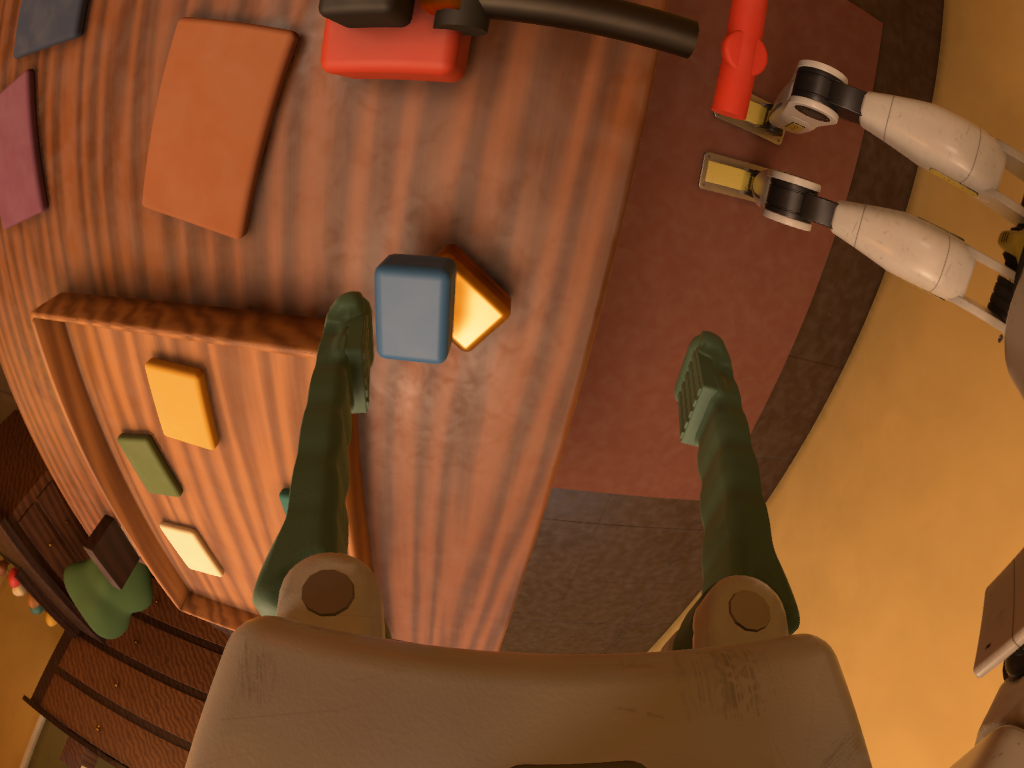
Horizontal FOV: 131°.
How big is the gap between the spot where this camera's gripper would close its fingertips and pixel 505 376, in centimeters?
36.0

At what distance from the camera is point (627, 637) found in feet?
7.897

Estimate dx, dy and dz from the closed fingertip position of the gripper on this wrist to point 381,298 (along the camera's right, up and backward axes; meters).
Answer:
(-0.122, 0.059, -0.203)

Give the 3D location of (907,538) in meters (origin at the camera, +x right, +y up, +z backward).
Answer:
(1.192, -0.466, -0.923)

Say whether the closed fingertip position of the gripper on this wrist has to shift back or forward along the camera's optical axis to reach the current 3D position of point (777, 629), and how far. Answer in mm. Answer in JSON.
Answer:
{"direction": "back", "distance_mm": 111}

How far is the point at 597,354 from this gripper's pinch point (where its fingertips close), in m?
1.211

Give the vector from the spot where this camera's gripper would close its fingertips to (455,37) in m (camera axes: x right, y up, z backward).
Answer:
(-0.052, 0.258, -0.104)

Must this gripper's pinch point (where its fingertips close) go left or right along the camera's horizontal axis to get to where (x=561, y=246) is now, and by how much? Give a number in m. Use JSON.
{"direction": "right", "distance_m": 0.044}

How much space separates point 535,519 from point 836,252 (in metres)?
1.278

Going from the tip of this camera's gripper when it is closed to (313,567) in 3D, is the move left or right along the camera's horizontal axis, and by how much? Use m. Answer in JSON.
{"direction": "left", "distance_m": 0.042}

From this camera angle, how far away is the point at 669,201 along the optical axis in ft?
3.597

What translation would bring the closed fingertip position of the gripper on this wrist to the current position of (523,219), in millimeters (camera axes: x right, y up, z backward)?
(4, 151, -259)

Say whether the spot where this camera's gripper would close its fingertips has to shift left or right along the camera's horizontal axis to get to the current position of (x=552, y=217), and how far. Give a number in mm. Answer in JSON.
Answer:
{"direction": "right", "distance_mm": 33}

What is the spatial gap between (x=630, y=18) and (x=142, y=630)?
347.5 cm

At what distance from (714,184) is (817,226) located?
1.271ft

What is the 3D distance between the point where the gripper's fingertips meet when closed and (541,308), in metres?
0.320

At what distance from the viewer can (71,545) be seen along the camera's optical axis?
156.6 cm

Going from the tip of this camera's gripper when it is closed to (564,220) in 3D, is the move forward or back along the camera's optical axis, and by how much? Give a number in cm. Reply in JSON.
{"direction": "forward", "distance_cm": 25.8}

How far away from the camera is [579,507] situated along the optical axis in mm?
1746

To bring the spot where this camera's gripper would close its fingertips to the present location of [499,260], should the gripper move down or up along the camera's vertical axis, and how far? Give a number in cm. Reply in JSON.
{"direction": "up", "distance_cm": 11.4}
